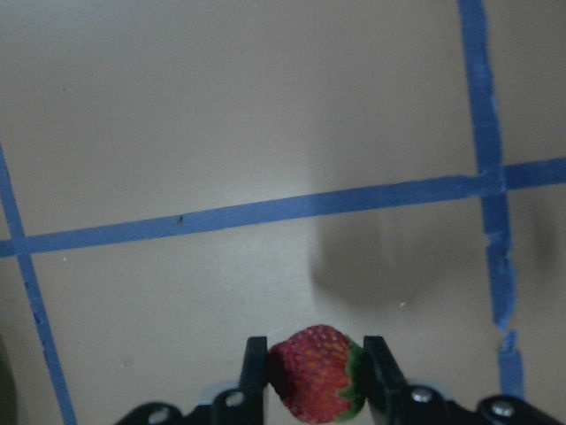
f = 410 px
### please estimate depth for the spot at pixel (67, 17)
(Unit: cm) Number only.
19.2

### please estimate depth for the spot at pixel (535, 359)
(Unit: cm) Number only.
17.0

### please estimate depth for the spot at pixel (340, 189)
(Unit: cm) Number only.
17.7

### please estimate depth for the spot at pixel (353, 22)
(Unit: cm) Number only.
16.3

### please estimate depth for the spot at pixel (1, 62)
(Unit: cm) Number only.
20.6

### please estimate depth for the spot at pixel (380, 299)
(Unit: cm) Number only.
18.2

